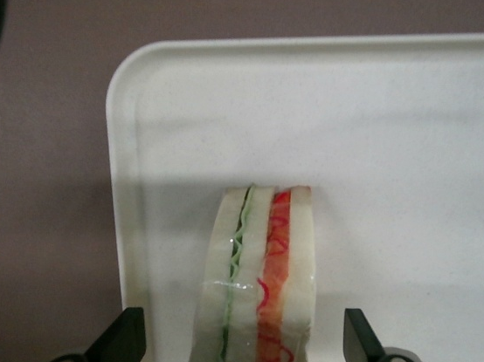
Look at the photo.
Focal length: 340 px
Input: Quick check: the cream tray seen at (427, 166) or the sandwich seen at (257, 287), which is closer to the claw?
Output: sandwich
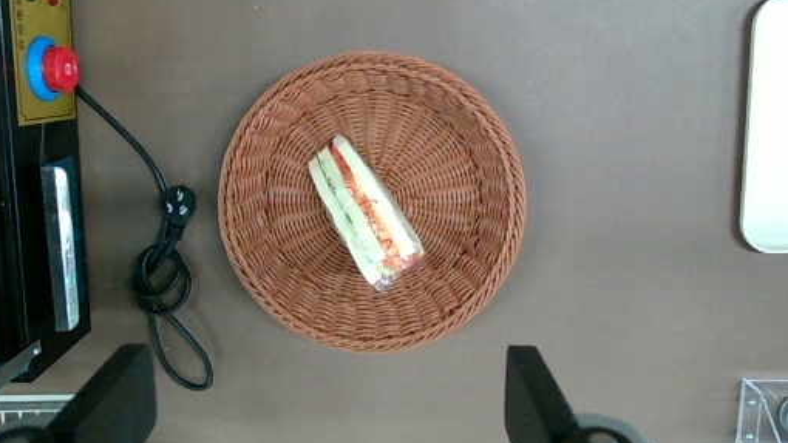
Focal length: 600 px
Input: Quick check: the sandwich seen at (365, 215) or the round reddish-brown basket seen at (476, 147), which is closer to the claw?
Output: sandwich
